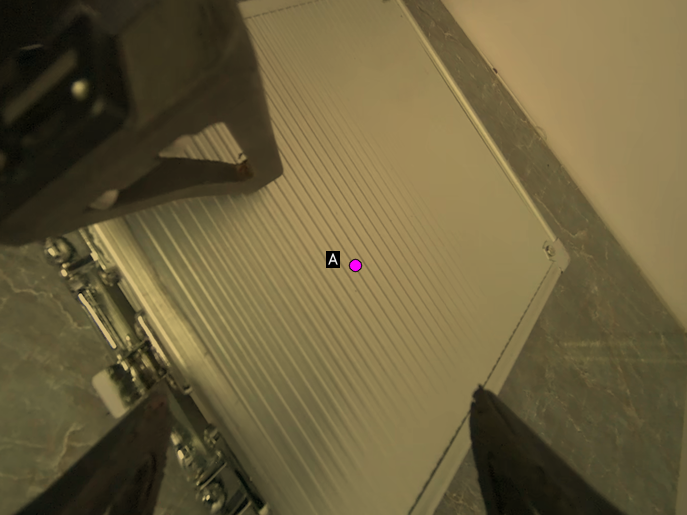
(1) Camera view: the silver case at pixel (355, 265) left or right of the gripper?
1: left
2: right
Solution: 2: right
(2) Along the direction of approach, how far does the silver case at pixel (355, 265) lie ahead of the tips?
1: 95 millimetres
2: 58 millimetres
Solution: 1: 95 millimetres
